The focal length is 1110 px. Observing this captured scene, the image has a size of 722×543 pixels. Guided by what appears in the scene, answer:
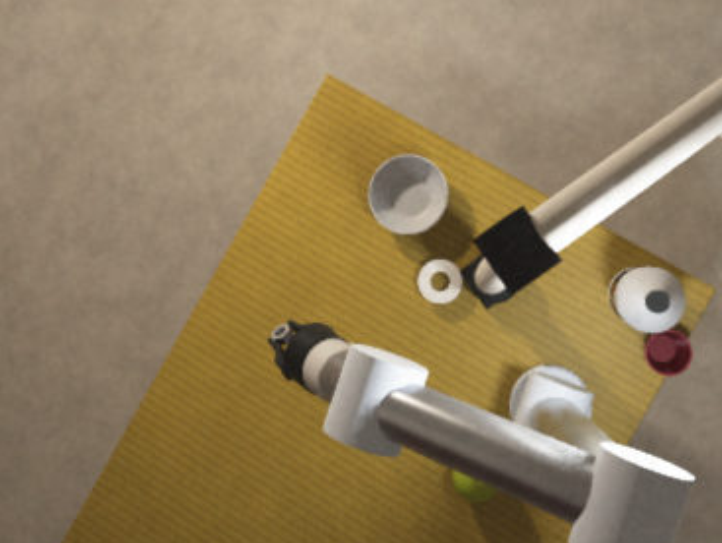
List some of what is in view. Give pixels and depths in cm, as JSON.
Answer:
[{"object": "cup", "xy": [667, 353], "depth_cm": 170.3}, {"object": "bowl", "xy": [408, 193], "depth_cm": 176.5}]

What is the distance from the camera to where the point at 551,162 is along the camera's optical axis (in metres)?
2.548

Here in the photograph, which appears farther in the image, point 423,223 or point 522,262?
point 423,223

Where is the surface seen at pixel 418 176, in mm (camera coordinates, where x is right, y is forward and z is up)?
(91, 1763, 153)

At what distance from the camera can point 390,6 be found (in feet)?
8.548

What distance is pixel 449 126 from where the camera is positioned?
2.585 m

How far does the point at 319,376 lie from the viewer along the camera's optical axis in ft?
4.391

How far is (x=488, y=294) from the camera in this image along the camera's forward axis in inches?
61.75

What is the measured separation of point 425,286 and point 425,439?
0.557m

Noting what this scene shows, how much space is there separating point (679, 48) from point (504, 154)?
1.536ft

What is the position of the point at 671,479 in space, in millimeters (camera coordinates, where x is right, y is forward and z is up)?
(294, 1059, -195)

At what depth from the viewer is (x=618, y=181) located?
112.0 cm

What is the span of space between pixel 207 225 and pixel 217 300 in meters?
0.884

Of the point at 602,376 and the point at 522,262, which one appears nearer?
the point at 522,262

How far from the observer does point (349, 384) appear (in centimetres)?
126.7

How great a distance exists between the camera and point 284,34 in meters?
2.647

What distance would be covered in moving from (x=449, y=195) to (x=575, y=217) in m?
0.660
